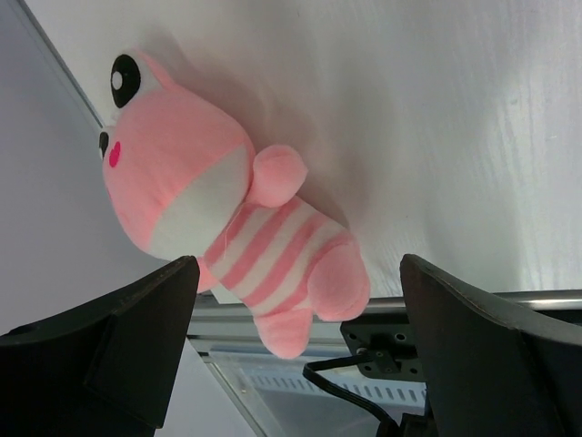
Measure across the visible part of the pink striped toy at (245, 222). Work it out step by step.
Physical span: about 16.7 cm
Opposite edges: (117, 121), (360, 312)
Span in the image = sqrt((360 - 117)^2 + (312 - 121)^2) = 309 px
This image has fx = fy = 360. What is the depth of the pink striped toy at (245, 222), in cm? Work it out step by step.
Depth = focal length * physical span / span in the image = 360 * 16.7 / 309 = 19.5 cm
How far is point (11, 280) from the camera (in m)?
0.28
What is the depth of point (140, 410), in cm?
9.8
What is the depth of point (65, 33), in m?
0.25
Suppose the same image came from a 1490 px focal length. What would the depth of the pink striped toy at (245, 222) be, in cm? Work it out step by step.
Depth = focal length * physical span / span in the image = 1490 * 16.7 / 309 = 80.5 cm
